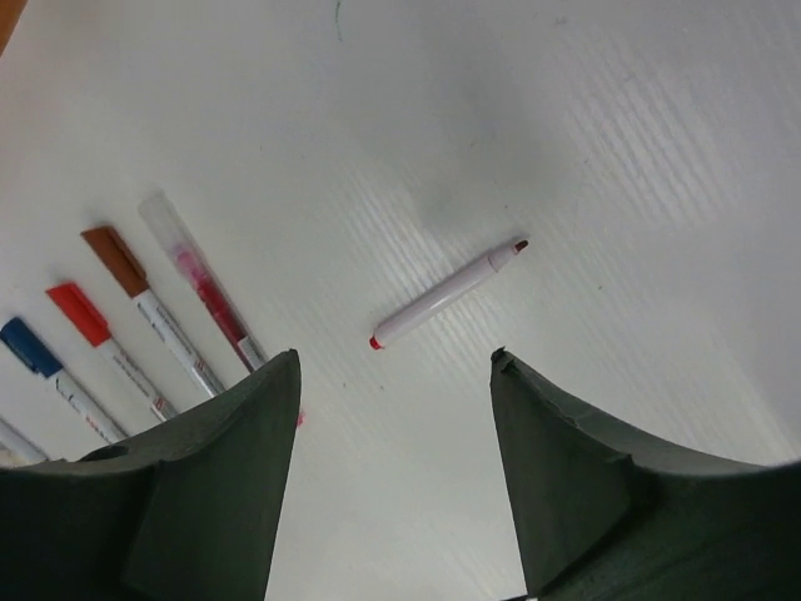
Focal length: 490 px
Q: Tell me the sideways offset of the pen at <18, 337> relative to the end effector. Reply in plain English.
A: Measured sideways from the fingers, the position of the pen at <18, 337> is 23.1 cm left.
Q: Forward distance along the approach axis, fingertips to the pen at <18, 337>? Reply in plain English.
A: The forward offset of the pen at <18, 337> from the gripper's fingertips along the tool axis is 8.9 cm.
